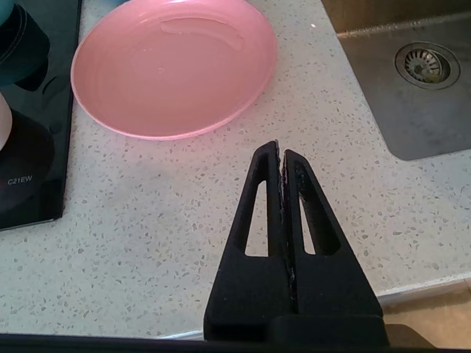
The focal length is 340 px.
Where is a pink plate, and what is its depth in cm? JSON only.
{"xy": [173, 63], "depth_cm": 36.1}
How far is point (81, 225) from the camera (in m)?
0.284
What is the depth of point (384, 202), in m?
0.276
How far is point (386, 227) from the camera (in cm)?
26.7
